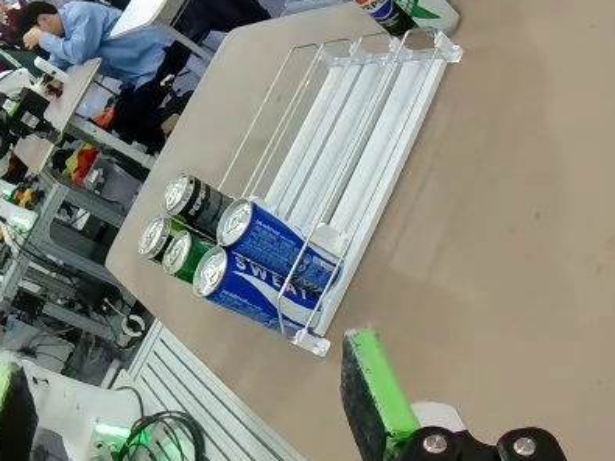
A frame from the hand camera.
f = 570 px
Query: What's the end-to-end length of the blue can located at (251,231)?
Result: Maybe 130 millimetres.
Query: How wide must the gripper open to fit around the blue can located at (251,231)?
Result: About 46 millimetres across.
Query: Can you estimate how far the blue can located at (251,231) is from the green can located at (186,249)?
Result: Looks like 101 millimetres.
